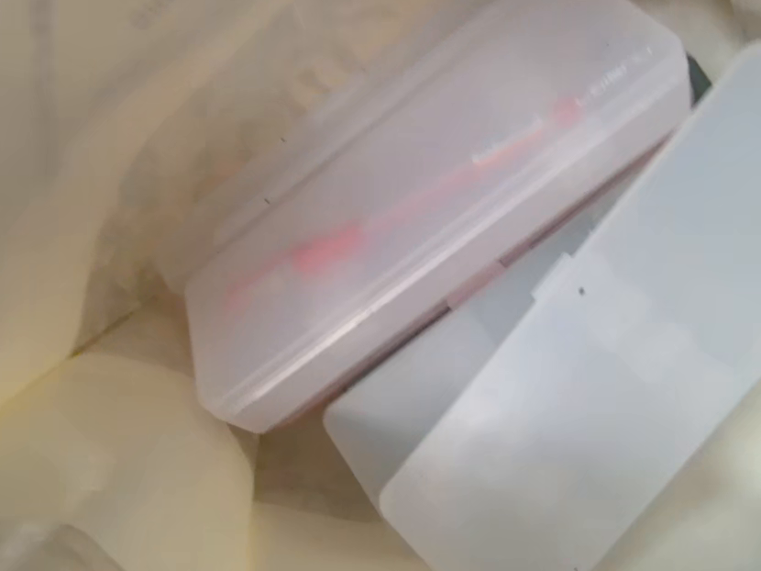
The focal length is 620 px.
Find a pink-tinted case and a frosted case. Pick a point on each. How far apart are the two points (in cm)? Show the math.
Pink-tinted case: at (437, 185), depth ~ 21.7 cm
Frosted case: at (637, 337), depth ~ 20.3 cm
Gap in the image plane ~ 8.2 cm
Depth gap = 21.7 - 20.3 = 1.4 cm
Straight-line distance = sqrt(gap in the image plane**2 + depth gap**2) = sqrt(8.2**2 + 1.4**2) = 8.3 cm
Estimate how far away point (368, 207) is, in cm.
22.7
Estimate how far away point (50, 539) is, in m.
0.134
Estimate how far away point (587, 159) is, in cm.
20.6
